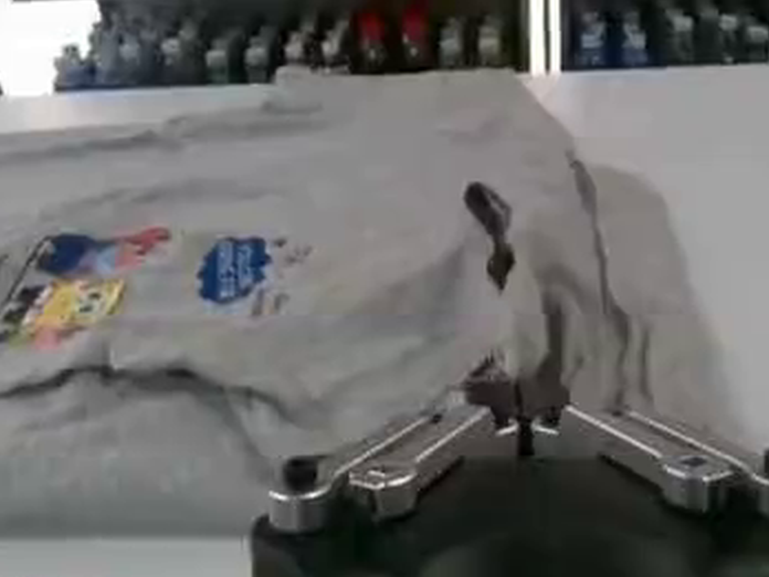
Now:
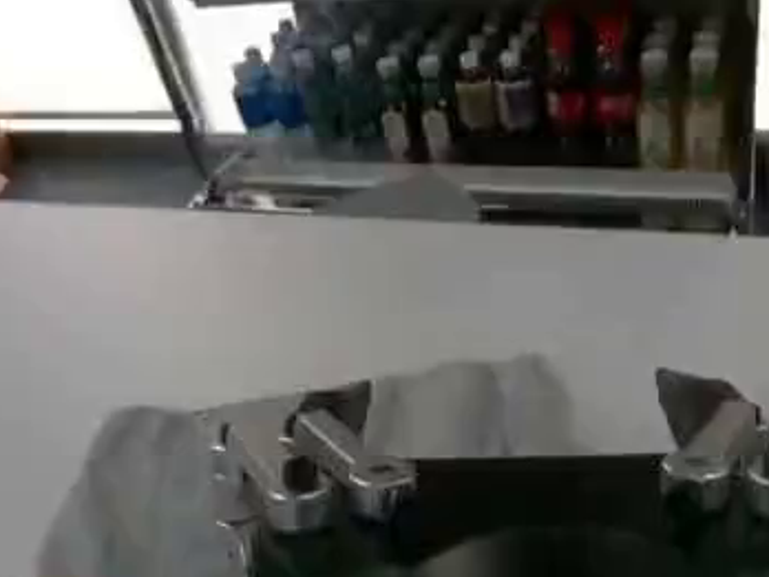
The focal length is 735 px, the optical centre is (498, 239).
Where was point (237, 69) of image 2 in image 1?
[57, 63]
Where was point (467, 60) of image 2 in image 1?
[292, 50]
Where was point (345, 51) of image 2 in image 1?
[173, 45]
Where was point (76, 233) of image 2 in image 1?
[70, 106]
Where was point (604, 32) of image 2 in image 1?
[408, 26]
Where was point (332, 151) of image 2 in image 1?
hidden
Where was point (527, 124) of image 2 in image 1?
hidden
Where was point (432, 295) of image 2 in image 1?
[370, 108]
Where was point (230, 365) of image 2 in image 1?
[251, 145]
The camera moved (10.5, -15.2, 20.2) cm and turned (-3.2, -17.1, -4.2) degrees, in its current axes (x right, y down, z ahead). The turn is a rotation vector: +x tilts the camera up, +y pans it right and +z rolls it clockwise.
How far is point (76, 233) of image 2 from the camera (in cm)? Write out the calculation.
Match in image 1: (70, 106)
Lens distortion: small
Without the rotation = (70, 106) rotated by (3.2, 17.1, 4.2) degrees = (334, 60)
Disparity in x = 334 - 76 = 258 px
Pixels from centre = 334 - 498 = -164 px
Depth = (focal length · move right - pixels from centre · move ahead) / disparity = (735 · 10.5 - (-164) · 20.2) / 258 = (7717.5 - (-3312.8)) / 258 = 11030.3 / 258 = 42.8 cm
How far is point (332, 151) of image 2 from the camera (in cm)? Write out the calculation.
Match in image 1: hidden, so can't triangulate
Estimated depth ≈ 130.8 cm
